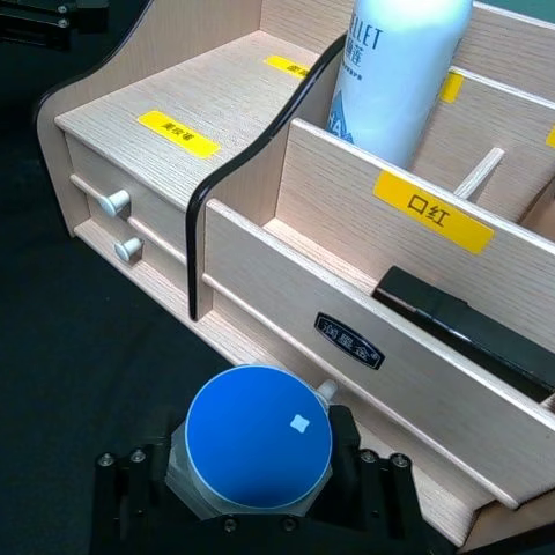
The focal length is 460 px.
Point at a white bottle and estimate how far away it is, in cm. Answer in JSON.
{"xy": [401, 41], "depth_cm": 16.7}
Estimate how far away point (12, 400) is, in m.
0.23
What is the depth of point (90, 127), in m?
0.24
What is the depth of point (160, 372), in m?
0.24
